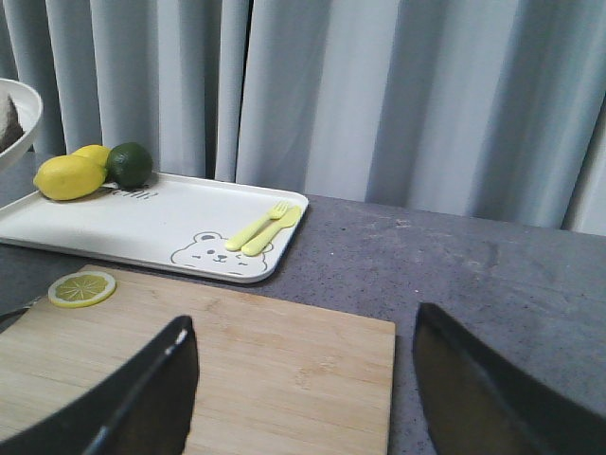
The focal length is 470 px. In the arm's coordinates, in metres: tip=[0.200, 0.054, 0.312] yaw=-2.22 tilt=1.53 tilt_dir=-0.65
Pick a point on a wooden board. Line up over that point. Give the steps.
Wooden board: at (295, 376)
Spot straight below the gripper: below the picture
Error right in the picture ≈ -0.003 m
Error up in the picture ≈ 0.194 m
Picture right, in the arm's axes = (cos(yaw), sin(yaw)) = (cos(-2.22), sin(-2.22)) = (-0.605, -0.797)
Picture up, in the arm's axes = (-sin(yaw), cos(yaw)) = (0.797, -0.605)
Move = error right * picture right + error up * picture up = -0.003 * (-0.605, -0.797) + 0.194 * (0.797, -0.605) = (0.156, -0.115) m
New position = tip + move = (0.200, 0.054) + (0.156, -0.115) = (0.356, -0.061) m
Distance to move = sqrt(0.156^2 + (-0.115)^2) = 0.194 m
Lined up before the move (within 0.02 m)? 0.194 >= 0.02, so no
